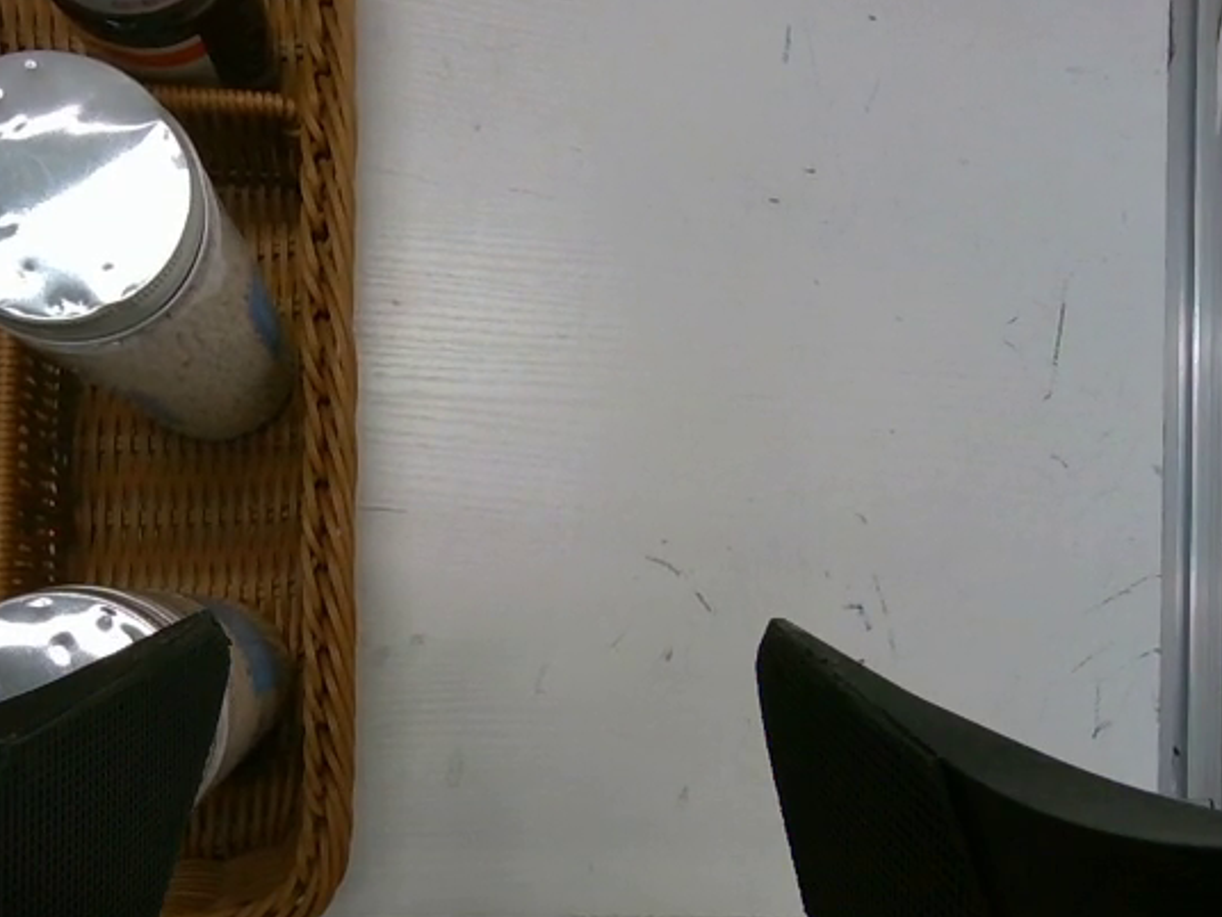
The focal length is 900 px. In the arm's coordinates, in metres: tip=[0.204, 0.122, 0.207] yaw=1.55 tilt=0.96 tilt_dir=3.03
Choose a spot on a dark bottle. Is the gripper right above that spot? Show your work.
Dark bottle: at (169, 30)
Spot straight below the gripper: (441, 616)
Error right in the picture ≈ -0.087 m
Error up in the picture ≈ 0.172 m
Picture right, in the arm's axes = (cos(yaw), sin(yaw)) = (cos(1.55), sin(1.55)) = (0.021, 1.000)
Picture up, in the arm's axes = (-sin(yaw), cos(yaw)) = (-1.000, 0.021)
Move = error right × picture right + error up × picture up = -0.087 × (0.021, 1.000) + 0.172 × (-1.000, 0.021) = (-0.174, -0.083) m
Target = tip + move = (0.204, 0.122) + (-0.174, -0.083) = (0.030, 0.039) m
Distance to move = √((-0.174)² + (-0.083)²) = 0.193 m
Lined up (within 0.02 m)? 0.193 ≥ 0.02, so no
